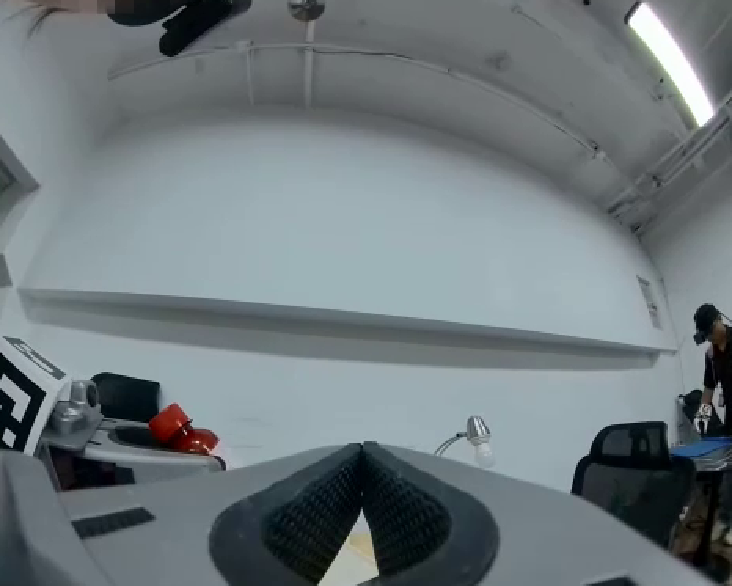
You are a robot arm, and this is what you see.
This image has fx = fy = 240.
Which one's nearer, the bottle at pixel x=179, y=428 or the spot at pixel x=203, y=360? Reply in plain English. Of the two, the bottle at pixel x=179, y=428 and the spot at pixel x=203, y=360, the one nearest the camera is the bottle at pixel x=179, y=428.
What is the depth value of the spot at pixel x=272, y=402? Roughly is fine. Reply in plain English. The spot at pixel x=272, y=402 appears at a camera distance of 32in.
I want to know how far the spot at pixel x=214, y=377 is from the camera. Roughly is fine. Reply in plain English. In camera coordinates, the spot at pixel x=214, y=377 has a depth of 32in.
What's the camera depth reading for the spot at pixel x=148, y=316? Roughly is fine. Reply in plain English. Seen from the camera, the spot at pixel x=148, y=316 lies at a depth of 34in.
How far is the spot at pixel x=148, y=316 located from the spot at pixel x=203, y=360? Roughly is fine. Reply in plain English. The spot at pixel x=148, y=316 and the spot at pixel x=203, y=360 sit about 15in from each other.
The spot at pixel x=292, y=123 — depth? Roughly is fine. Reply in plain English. In this image, the depth of the spot at pixel x=292, y=123 is roughly 57in.
